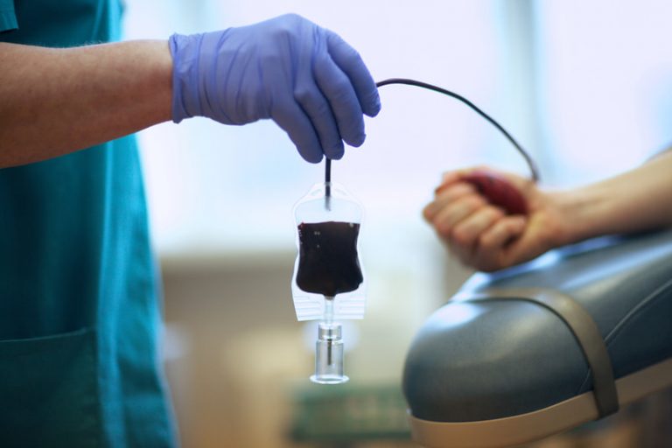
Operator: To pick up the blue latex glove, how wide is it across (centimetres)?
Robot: Around 8.1 cm.
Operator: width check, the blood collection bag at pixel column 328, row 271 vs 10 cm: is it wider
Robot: No.
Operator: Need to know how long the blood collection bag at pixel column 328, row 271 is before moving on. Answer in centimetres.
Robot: Around 15.8 cm.
